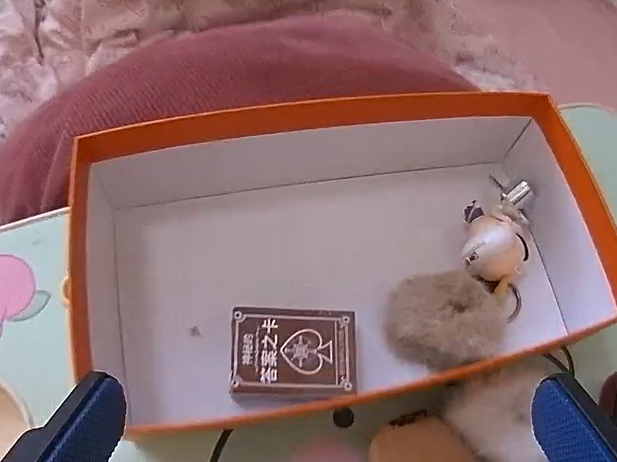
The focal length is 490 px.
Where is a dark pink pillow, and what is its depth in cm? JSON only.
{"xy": [211, 89], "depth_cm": 31.0}
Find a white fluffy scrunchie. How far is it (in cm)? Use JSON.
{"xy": [495, 424], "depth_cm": 18.6}
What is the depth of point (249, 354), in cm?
21.7
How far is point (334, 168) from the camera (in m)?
0.255
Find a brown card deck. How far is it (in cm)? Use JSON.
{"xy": [294, 353], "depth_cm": 21.8}
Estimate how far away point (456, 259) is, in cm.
24.3
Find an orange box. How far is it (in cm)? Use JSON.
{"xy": [590, 191], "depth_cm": 21.7}
